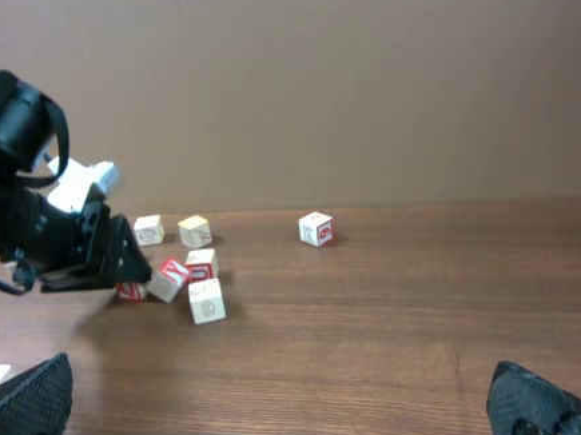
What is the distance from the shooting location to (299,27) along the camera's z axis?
0.540 metres

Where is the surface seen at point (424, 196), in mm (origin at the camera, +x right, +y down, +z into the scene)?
(189, -29, 619)

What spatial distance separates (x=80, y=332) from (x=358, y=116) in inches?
16.51

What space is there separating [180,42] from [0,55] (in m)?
0.266

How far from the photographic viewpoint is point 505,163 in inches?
23.03

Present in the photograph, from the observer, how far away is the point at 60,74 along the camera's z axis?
1.962ft

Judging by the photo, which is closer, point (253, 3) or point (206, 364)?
point (206, 364)

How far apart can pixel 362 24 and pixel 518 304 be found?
1.190 ft

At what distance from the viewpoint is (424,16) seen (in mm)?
519

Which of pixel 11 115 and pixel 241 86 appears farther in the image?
pixel 241 86

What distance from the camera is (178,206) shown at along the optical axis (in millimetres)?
670

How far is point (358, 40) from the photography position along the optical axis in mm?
539

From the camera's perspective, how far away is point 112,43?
57.3cm

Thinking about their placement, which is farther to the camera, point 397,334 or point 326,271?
point 326,271

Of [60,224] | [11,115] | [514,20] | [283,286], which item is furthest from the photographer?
[514,20]

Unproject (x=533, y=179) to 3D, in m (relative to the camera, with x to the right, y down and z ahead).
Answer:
(0.327, -0.051, 0.590)

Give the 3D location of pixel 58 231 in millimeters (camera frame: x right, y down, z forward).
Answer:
(-204, 12, 374)

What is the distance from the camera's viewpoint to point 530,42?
0.518 meters

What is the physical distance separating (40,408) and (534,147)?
2.050 ft

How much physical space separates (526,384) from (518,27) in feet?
1.798

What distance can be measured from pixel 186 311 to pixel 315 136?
0.298m

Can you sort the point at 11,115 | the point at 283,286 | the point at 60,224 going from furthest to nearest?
1. the point at 283,286
2. the point at 60,224
3. the point at 11,115

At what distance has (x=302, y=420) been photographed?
305mm
